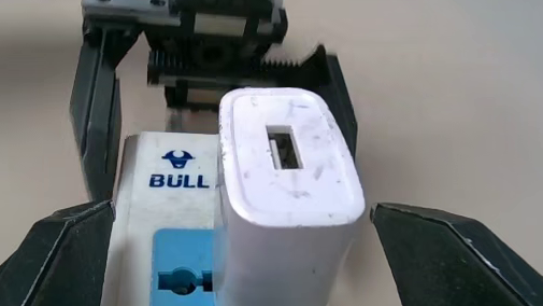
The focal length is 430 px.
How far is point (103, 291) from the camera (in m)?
0.109
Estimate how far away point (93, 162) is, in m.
0.135
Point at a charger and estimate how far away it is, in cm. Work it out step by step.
Location: (286, 206)
Opposite edges: (224, 220), (356, 224)
Size in the image = √((356 - 224)² + (224 - 220)²) = 132 px
Actual size ≈ 2.5 cm
Distance = focal length × actual size / size in the image = 430 × 2.5 / 132 = 8.1 cm
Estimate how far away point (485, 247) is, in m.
0.070
